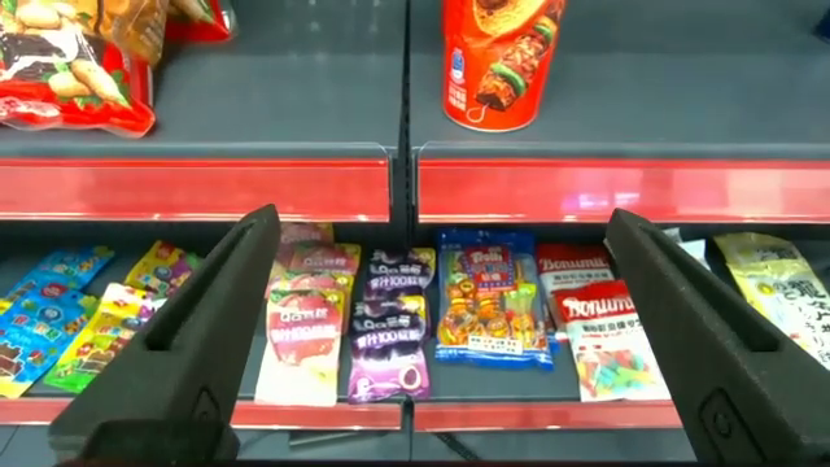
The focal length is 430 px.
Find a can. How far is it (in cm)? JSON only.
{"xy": [499, 31], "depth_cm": 23.2}
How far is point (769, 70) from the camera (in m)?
0.328
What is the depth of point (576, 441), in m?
0.873
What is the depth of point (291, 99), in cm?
30.3
